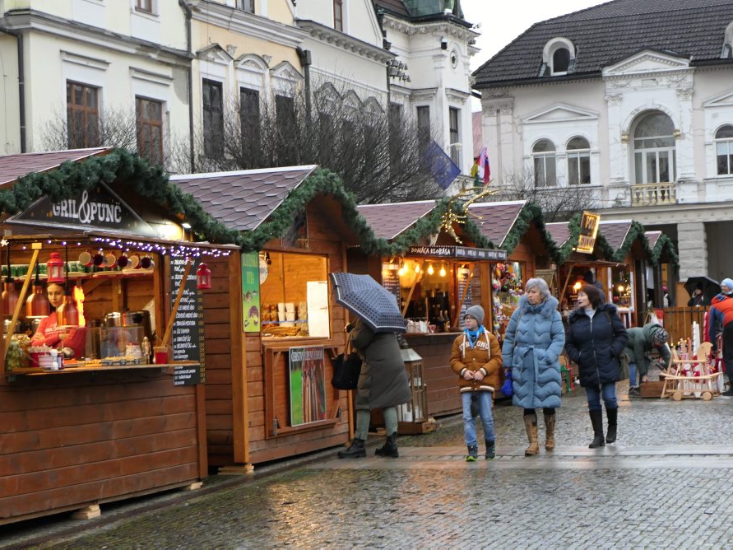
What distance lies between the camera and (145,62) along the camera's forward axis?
28921 mm

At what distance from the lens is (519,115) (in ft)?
175

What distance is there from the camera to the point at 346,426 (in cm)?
1616

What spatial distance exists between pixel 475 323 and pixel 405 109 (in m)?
28.2

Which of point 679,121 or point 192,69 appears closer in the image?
point 192,69

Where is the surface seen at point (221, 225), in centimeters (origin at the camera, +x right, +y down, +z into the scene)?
(-146, -50, 1318)

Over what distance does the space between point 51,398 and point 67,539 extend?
128 cm

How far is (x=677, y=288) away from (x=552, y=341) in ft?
84.7

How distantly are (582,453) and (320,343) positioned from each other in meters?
3.50

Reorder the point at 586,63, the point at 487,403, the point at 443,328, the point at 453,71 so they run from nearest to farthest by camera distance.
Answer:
the point at 487,403 < the point at 443,328 < the point at 453,71 < the point at 586,63

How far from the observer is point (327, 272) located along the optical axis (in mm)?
16077

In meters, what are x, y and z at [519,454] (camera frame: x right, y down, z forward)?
(1.64, 1.93, 14.06)

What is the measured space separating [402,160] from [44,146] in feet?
29.7

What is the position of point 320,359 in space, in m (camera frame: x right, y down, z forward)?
(-0.54, 0.99, 15.41)

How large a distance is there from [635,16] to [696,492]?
44516mm

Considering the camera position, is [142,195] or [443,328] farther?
[443,328]

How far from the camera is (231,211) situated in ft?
46.5

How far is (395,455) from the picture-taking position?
14.4 meters

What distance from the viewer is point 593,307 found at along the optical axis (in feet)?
47.4

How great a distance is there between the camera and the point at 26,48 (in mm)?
25446

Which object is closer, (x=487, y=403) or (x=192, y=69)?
(x=487, y=403)

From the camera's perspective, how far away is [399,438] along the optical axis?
54.7ft

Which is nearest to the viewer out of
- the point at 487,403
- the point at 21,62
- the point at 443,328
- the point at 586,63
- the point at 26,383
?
the point at 26,383
